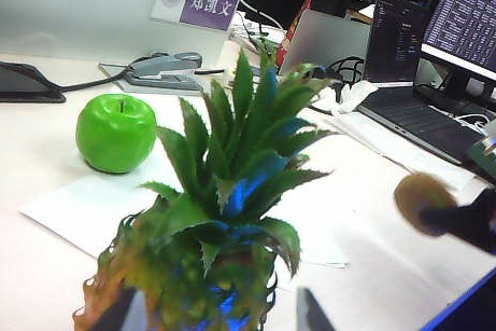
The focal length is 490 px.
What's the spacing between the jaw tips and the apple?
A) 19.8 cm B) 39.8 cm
B
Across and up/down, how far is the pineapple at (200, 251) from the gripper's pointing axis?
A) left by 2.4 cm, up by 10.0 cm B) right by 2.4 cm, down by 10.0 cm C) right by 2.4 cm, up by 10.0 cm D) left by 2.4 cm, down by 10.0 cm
D
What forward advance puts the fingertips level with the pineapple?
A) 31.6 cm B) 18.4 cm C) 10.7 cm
C
